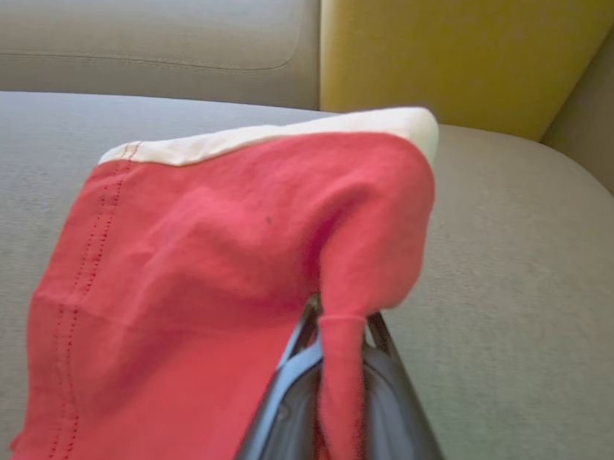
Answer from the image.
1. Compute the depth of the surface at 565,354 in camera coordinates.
About 220 millimetres
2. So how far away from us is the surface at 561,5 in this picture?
About 351 millimetres
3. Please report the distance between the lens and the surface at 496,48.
About 387 millimetres
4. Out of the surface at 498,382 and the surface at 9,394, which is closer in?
The surface at 9,394
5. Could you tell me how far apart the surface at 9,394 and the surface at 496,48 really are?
About 486 millimetres
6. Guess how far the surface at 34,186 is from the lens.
About 281 millimetres
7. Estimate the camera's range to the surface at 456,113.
About 439 millimetres
